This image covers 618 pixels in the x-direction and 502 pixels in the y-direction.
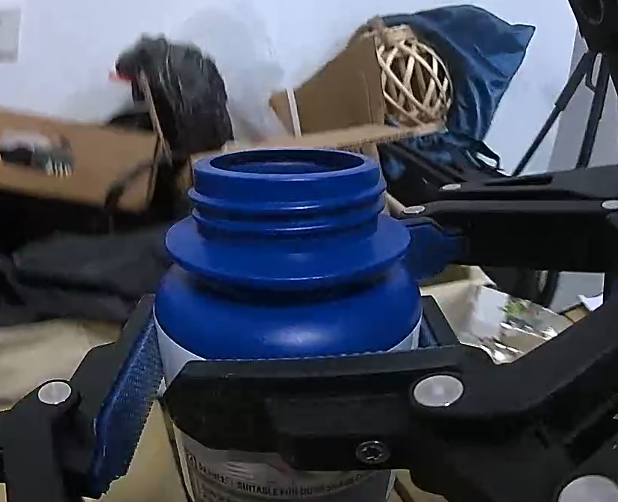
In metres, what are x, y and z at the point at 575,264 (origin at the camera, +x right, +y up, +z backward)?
(0.076, -0.006, -0.116)

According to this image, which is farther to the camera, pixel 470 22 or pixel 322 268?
pixel 470 22

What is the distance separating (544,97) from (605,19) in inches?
46.80

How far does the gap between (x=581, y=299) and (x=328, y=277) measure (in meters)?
0.503

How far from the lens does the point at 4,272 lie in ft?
1.086

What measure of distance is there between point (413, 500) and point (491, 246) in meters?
0.191

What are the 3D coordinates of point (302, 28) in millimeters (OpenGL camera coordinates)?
(-8, 387, -736)

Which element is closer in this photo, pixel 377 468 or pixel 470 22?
pixel 377 468

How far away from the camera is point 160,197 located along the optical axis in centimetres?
40.9

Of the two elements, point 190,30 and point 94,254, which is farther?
point 190,30

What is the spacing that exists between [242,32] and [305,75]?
0.175 m

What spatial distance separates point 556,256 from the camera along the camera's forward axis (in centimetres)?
11.9

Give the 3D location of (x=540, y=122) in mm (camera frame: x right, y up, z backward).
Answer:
(640, 330, -1110)

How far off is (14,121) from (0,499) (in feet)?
0.975

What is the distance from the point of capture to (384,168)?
2.297 ft

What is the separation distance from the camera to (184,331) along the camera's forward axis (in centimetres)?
8.8

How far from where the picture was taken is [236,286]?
3.25 inches

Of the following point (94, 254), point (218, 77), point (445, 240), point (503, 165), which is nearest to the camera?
point (445, 240)

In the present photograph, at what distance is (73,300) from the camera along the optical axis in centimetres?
28.5

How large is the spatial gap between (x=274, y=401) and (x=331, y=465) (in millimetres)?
14

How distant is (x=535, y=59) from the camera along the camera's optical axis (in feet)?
3.341

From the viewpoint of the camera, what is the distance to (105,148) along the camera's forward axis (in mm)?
355

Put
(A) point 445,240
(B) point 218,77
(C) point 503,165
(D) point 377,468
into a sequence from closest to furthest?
(D) point 377,468
(A) point 445,240
(B) point 218,77
(C) point 503,165
